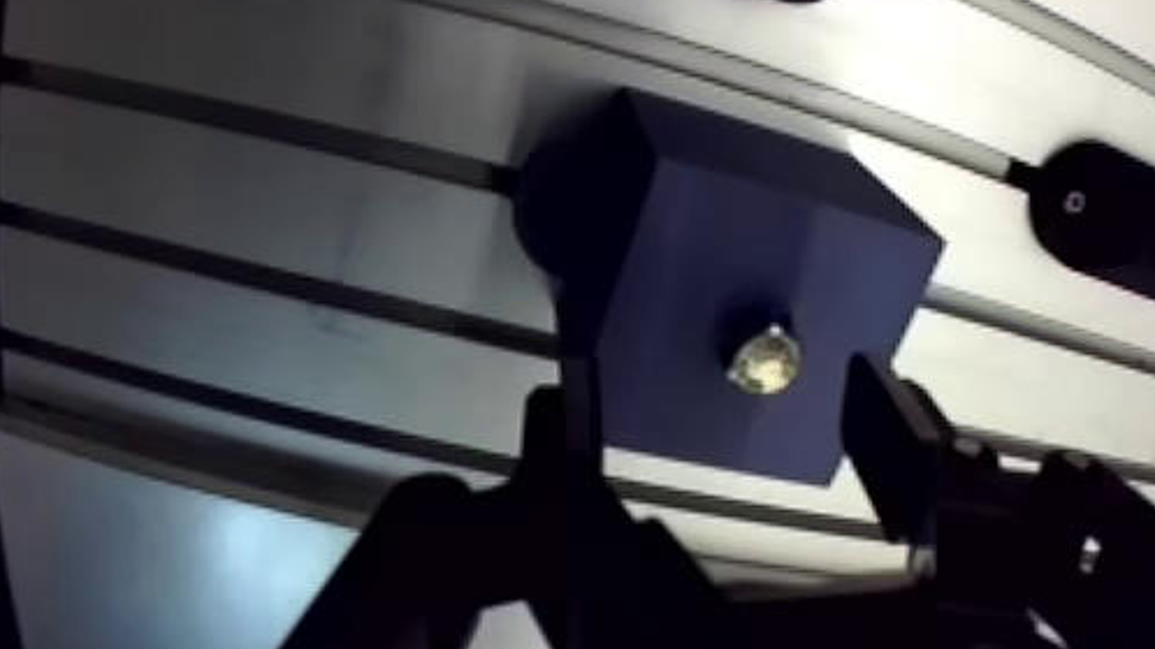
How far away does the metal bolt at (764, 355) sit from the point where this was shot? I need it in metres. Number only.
0.200
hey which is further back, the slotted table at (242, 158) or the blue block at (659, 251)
slotted table
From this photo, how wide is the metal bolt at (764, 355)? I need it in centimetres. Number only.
1.6
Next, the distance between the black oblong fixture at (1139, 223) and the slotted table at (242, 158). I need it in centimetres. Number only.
29.2
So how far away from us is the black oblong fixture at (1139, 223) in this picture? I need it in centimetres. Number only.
25.6
